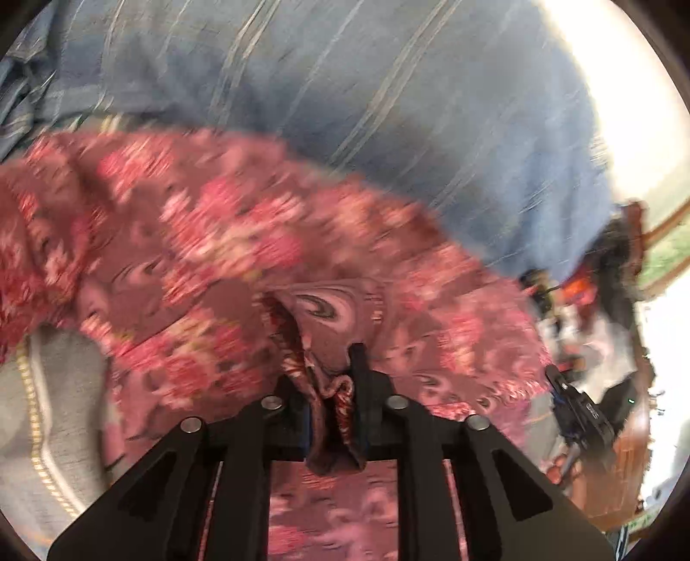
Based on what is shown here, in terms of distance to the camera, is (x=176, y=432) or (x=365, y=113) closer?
(x=176, y=432)

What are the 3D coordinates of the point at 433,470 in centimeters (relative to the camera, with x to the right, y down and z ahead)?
(2.3, 4.3, 4.8)

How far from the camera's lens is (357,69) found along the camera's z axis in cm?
19.4

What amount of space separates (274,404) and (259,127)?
0.260 metres

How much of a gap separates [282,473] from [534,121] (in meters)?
0.499

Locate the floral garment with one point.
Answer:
(224, 241)

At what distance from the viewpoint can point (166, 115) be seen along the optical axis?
186 mm

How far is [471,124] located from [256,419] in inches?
13.99

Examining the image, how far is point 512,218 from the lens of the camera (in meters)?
0.377

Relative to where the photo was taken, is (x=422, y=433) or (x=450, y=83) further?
(x=450, y=83)

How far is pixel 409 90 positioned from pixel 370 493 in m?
0.358

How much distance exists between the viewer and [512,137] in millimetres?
272

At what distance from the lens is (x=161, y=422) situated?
0.097 metres

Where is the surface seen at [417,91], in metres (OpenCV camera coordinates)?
(0.087, -0.206, 0.219)

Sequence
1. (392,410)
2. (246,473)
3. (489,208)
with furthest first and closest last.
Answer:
(489,208)
(392,410)
(246,473)

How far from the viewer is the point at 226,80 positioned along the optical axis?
0.177 metres

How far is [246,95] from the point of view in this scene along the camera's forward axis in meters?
0.197

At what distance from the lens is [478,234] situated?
39.2cm
